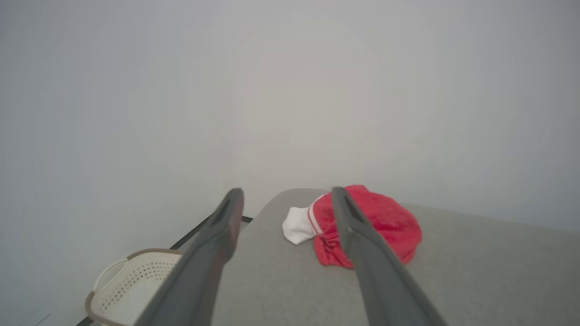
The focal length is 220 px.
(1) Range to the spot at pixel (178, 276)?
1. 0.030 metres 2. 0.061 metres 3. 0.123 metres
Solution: 2. 0.061 metres
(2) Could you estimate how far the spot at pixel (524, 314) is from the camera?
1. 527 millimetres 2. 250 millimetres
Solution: 2. 250 millimetres
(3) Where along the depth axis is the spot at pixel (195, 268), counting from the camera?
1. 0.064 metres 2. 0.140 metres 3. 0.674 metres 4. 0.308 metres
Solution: 1. 0.064 metres
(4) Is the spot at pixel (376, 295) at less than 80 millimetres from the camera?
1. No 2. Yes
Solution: 2. Yes
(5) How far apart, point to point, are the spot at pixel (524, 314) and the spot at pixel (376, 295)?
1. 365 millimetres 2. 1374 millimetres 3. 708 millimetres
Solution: 1. 365 millimetres
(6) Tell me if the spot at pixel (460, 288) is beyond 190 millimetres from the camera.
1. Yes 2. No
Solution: 1. Yes
